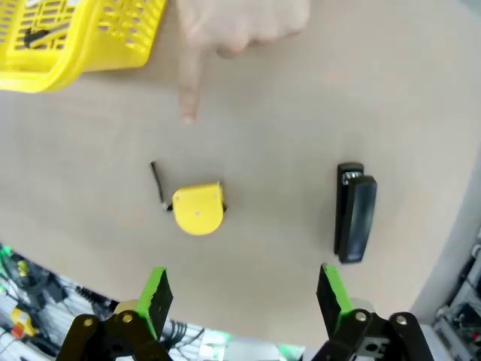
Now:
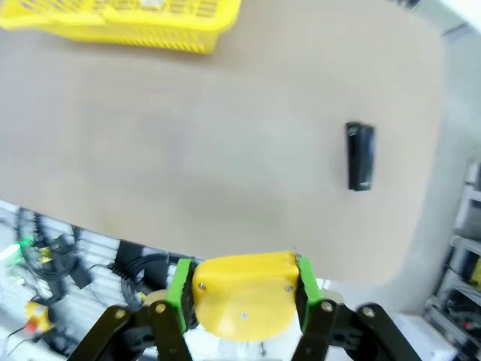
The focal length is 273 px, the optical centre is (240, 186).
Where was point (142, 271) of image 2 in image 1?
hidden
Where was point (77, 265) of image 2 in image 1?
[51, 281]
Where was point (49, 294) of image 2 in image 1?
[30, 304]
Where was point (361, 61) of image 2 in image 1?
[372, 67]
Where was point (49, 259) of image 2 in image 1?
[26, 273]
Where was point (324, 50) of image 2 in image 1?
[311, 50]
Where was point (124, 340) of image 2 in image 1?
on the gripper
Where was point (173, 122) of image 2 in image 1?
[102, 161]
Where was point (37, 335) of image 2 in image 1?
[25, 337]
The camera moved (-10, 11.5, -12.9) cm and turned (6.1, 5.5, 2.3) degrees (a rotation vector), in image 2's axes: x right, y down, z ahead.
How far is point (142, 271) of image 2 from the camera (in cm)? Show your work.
In image 1: hidden, so can't triangulate
Depth ~ 61.5 cm
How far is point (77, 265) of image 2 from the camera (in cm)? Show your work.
In image 1: (51, 281)
Lens distortion: too large to triangulate
Depth ~ 60.4 cm
